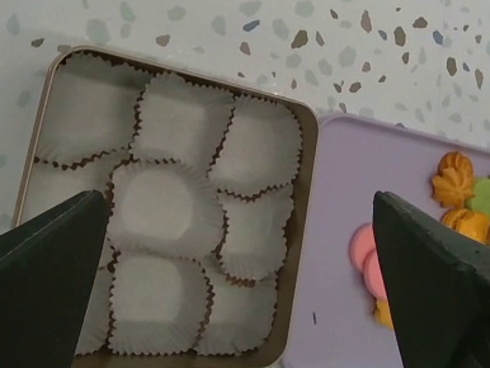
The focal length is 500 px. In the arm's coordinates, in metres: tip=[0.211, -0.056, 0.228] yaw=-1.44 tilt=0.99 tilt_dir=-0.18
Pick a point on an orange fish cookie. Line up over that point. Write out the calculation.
Orange fish cookie: pixel (452, 183)
Where the gripper would land: (119, 175)
Error right in the image ~ 0.304 m
Error up in the image ~ -0.011 m
Image right, in the arm's axes = (cos(yaw), sin(yaw)) = (cos(-1.44), sin(-1.44)) = (0.130, -0.991)
Image up, in the arm's axes = (-sin(yaw), cos(yaw)) = (0.991, 0.130)
Move = error right * image right + error up * image up = 0.304 * (0.130, -0.991) + (-0.011) * (0.991, 0.130) = (0.029, -0.303) m
Goal = tip + move = (0.211, -0.056) + (0.029, -0.303) = (0.240, -0.359) m
Distance to move = sqrt(0.029**2 + (-0.303)**2) = 0.304 m
Lined up already (within 0.02 m)? 0.304 >= 0.02, so no
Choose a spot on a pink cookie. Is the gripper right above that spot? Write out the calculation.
Pink cookie: pixel (362, 245)
Where the gripper would land: (119, 175)
Error right in the image ~ 0.206 m
Error up in the image ~ -0.062 m
Image right, in the arm's axes = (cos(yaw), sin(yaw)) = (cos(-1.44), sin(-1.44)) = (0.130, -0.991)
Image up, in the arm's axes = (-sin(yaw), cos(yaw)) = (0.991, 0.130)
Move = error right * image right + error up * image up = 0.206 * (0.130, -0.991) + (-0.062) * (0.991, 0.130) = (-0.035, -0.212) m
Goal = tip + move = (0.211, -0.056) + (-0.035, -0.212) = (0.176, -0.268) m
Distance to move = sqrt((-0.035)**2 + (-0.212)**2) = 0.215 m
Lined up (within 0.02 m)? 0.215 >= 0.02, so no
